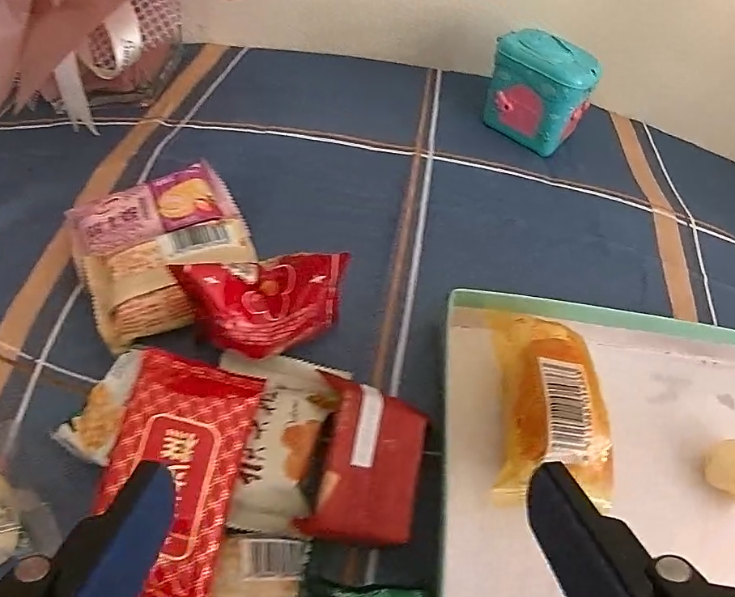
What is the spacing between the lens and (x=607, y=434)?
0.639 ft

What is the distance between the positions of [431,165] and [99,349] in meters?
0.256

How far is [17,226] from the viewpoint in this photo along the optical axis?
29.3 cm

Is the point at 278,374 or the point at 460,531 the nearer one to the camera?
the point at 460,531

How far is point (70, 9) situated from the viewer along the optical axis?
24.2 cm

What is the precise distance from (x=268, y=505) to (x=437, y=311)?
0.143m

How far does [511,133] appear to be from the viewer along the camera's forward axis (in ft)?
1.302

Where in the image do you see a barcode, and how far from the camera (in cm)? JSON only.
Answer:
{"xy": [554, 417], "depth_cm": 19.4}

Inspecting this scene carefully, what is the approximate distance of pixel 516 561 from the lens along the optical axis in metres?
0.201

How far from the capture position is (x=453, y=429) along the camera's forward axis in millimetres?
239

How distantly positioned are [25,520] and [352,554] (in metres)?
0.152

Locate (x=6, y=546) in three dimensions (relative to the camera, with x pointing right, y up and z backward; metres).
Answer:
(-0.157, -0.105, -0.153)

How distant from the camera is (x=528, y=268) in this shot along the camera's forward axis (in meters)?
0.307

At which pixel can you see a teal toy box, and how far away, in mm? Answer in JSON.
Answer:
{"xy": [541, 90], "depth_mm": 348}

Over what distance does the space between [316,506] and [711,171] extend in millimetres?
516

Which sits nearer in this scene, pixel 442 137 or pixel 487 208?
pixel 487 208

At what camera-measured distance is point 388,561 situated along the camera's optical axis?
19.9cm

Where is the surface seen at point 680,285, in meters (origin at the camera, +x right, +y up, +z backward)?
(0.234, 0.013, -0.320)
